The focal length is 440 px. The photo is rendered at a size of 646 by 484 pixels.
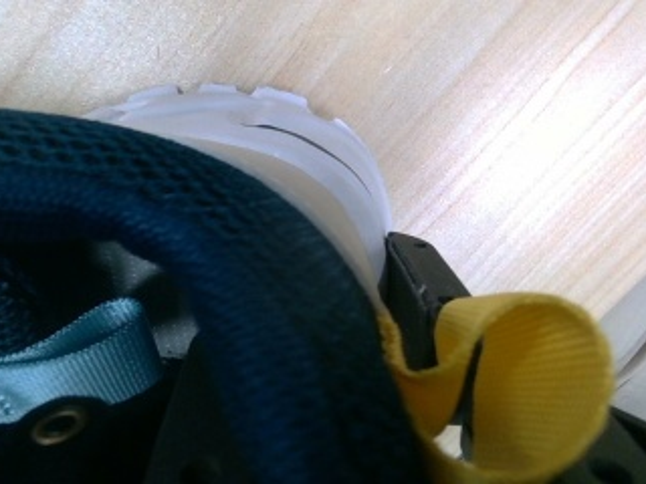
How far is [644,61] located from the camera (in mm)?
141

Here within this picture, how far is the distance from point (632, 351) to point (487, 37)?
0.228 m

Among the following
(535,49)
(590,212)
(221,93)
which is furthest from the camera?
(590,212)

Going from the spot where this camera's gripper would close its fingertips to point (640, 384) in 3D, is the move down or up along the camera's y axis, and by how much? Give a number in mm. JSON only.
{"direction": "down", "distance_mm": 78}

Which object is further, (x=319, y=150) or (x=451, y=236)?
(x=451, y=236)

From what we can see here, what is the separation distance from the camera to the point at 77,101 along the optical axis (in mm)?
107

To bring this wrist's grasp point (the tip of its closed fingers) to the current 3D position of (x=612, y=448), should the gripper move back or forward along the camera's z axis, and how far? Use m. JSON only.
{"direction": "back", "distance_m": 0.059}

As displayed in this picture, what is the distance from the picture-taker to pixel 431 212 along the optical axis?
14.1 cm

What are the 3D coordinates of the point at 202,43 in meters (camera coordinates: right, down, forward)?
(-0.031, -0.051, 0.110)

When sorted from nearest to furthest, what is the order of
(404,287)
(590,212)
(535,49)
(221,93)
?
1. (404,287)
2. (221,93)
3. (535,49)
4. (590,212)

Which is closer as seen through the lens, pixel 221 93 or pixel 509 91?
pixel 221 93

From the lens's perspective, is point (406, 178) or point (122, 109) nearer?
point (122, 109)

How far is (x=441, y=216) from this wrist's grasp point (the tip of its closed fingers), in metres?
0.047

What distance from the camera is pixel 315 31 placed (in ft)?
0.379

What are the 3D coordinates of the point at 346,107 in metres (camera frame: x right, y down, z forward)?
(0.006, -0.038, 0.124)

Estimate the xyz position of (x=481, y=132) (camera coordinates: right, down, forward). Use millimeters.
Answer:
(48, -34, 136)

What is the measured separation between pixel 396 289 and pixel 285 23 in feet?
0.243

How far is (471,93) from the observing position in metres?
0.131

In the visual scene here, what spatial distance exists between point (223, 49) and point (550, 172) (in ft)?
0.358

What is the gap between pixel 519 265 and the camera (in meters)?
0.155

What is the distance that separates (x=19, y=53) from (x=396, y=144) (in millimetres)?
101

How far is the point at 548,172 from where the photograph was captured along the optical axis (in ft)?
0.479

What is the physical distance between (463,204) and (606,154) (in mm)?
52

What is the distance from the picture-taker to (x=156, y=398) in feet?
0.209

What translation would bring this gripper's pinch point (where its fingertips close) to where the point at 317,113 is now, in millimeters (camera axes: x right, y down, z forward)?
(-6, -43, 8)

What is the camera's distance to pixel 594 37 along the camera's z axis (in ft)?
0.441

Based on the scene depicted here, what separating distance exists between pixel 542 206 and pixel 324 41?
0.090 meters
